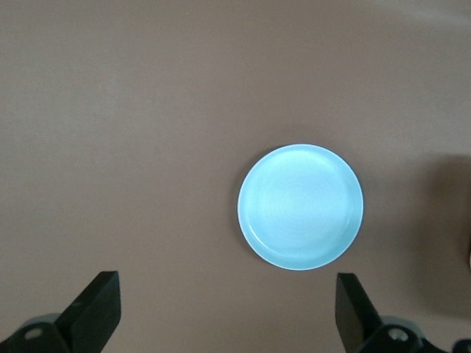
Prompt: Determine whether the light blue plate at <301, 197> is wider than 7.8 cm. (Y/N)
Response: Y.

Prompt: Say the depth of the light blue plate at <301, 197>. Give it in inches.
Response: 21.7 in.

